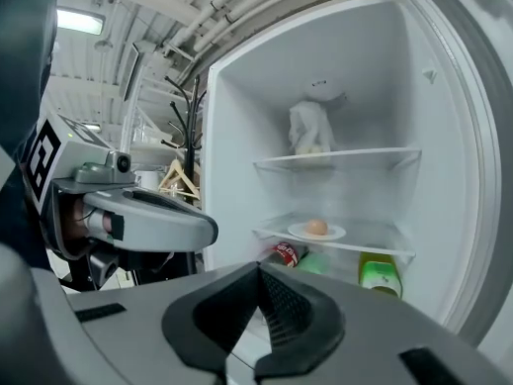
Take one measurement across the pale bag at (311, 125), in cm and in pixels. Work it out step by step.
Actual span ~ 12.8 cm
Opposite edges: (289, 128), (330, 124)
Span in pixels = sqrt((330 - 289)**2 + (128 - 124)**2) = 41 px
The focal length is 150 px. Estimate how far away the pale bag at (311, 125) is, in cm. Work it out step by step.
Distance from the camera = focal length * actual span / span in pixels = 150 * 12.8 / 41 = 46.8 cm
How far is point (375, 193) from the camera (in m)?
0.47
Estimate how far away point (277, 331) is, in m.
0.08
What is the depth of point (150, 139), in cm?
89.8
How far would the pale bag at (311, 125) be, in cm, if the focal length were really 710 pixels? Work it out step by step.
Distance from the camera = focal length * actual span / span in pixels = 710 * 12.8 / 41 = 221.7 cm
